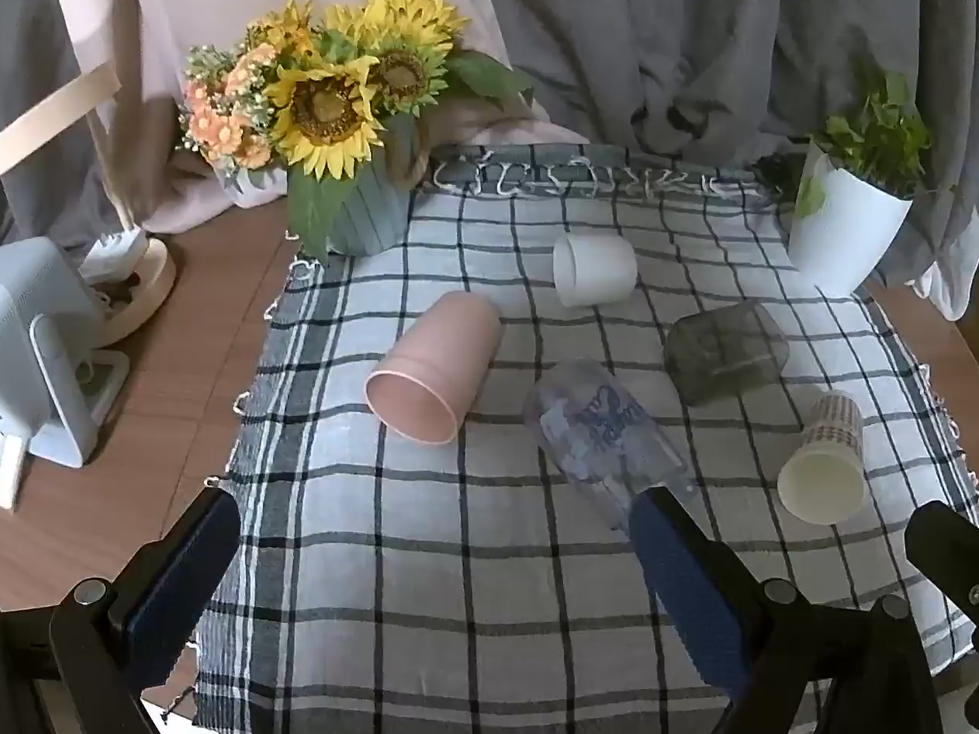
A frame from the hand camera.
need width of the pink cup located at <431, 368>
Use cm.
6.8 cm
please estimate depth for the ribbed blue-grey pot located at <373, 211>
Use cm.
45.5 cm
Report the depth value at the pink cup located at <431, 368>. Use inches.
12.1 in
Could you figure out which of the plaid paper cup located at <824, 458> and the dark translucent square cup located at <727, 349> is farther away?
the dark translucent square cup
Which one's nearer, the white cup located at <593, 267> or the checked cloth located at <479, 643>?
the checked cloth
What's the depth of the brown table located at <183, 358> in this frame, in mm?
437 mm
